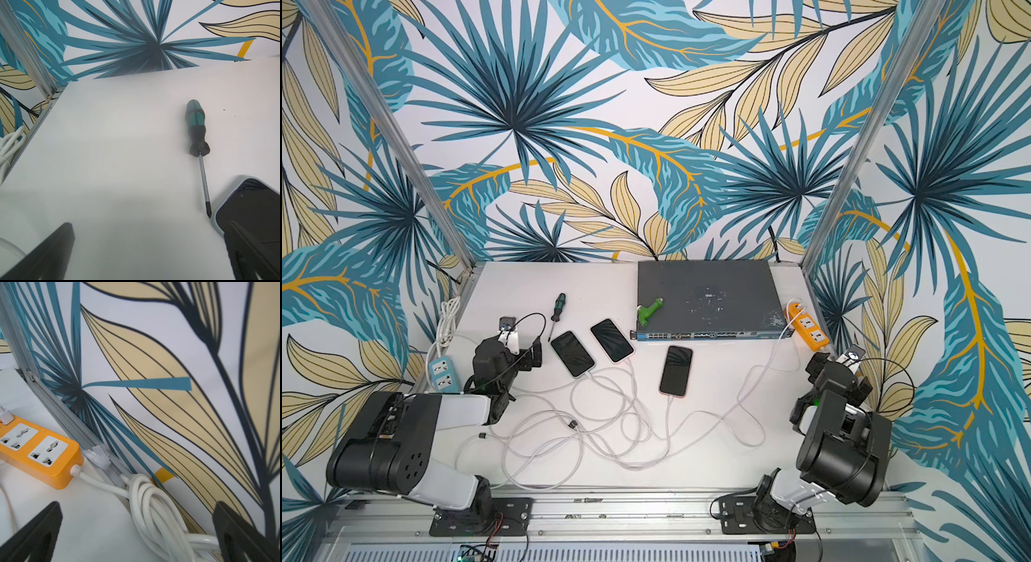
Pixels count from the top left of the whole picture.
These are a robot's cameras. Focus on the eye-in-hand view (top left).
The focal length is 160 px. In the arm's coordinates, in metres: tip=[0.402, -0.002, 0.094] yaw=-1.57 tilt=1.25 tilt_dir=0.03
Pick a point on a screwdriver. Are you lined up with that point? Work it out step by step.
Screwdriver: at (196, 125)
Where the gripper would land if it went straight down: (156, 256)
Offset right in the picture ~ 0.064 m
Offset up in the picture ~ 0.136 m
Picture right, in the arm's axes = (cos(yaw), sin(yaw)) = (cos(-1.57), sin(-1.57)) = (0.001, -1.000)
Picture up, in the arm's axes = (-sin(yaw), cos(yaw)) = (1.000, 0.001)
Move = offset right * picture right + offset up * picture up = 0.064 * (0.001, -1.000) + 0.136 * (1.000, 0.001) = (0.136, -0.064) m
Goal = tip + move = (0.402, -0.002) + (0.136, -0.064) = (0.538, -0.066) m
Distance to move = sqrt(0.136**2 + (-0.064)**2) = 0.150 m
Lined up (within 0.02 m)? 0.150 >= 0.02, so no
